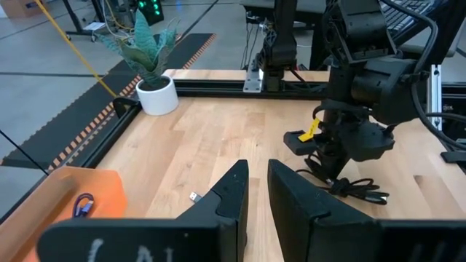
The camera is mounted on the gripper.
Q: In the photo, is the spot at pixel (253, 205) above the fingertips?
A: No.
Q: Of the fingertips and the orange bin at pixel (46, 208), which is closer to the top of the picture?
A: The fingertips are nearer the top of the picture than the orange bin at pixel (46, 208).
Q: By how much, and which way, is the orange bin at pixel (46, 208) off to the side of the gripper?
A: I need to move sideways to line up with the orange bin, and the move is 13.0 inches to the left.
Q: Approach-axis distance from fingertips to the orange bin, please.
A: The along-axis distance from the fingertips to the orange bin works out to 9.1 inches.
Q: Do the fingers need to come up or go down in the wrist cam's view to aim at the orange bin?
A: As shown by the wrist cam, the gripper reaches the orange bin in aim by moving down.
